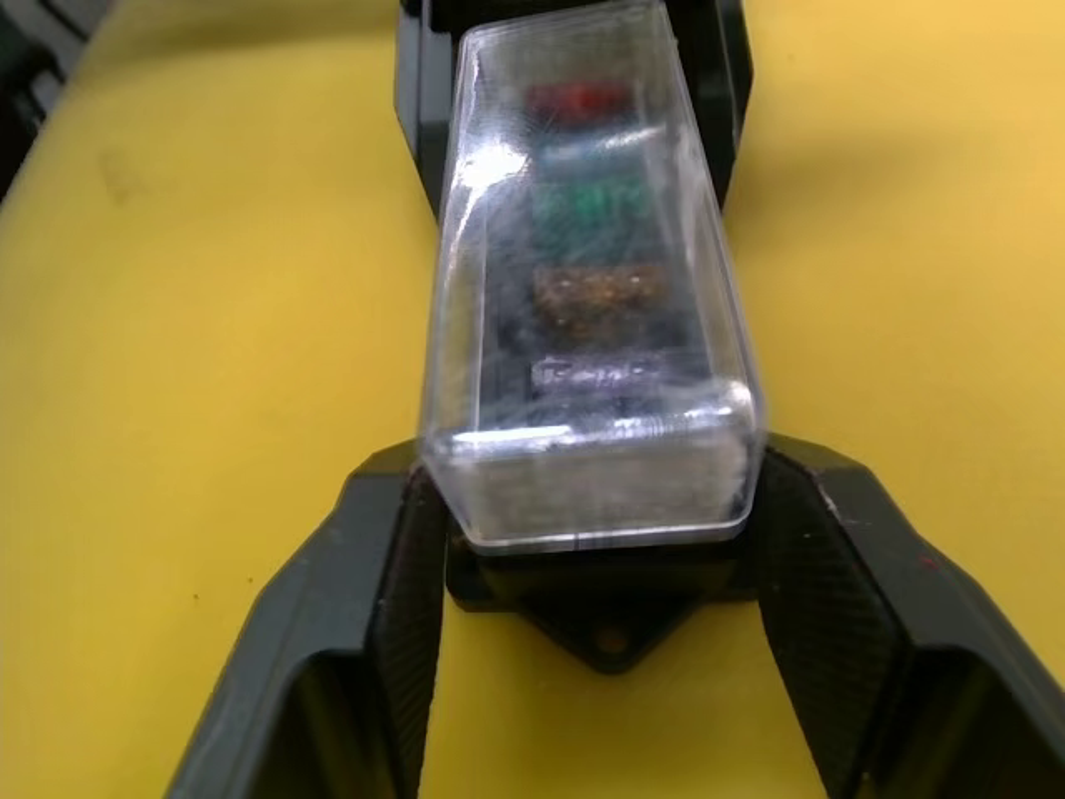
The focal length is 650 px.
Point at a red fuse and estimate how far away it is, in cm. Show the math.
Position in the image: (563, 104)
Endpoints: (526, 108), (631, 100)
Span in the image = sqrt((631 - 526)**2 + (108 - 100)**2) = 105 px
Real span ~ 1.7 cm
Distance = focal length * real span / span in the image = 650 * 1.7 / 105 = 10.5 cm
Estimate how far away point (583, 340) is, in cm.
8.2
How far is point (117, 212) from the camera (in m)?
0.179
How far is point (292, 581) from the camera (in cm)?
6.2
